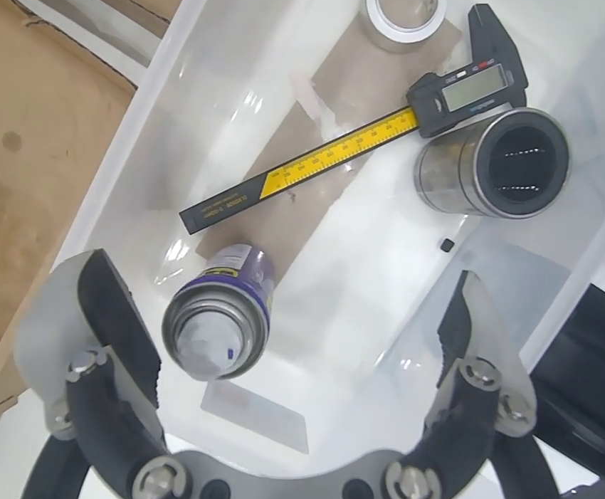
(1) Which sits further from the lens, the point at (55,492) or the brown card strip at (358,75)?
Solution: the brown card strip at (358,75)
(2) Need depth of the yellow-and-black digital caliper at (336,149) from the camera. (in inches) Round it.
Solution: approx. 9 in
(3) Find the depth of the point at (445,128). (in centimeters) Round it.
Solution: approx. 21 cm
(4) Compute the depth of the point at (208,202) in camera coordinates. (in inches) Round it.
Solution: approx. 9 in
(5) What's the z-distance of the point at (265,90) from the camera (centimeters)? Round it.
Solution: approx. 22 cm
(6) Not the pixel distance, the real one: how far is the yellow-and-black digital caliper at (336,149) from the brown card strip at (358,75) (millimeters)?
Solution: approx. 50 mm
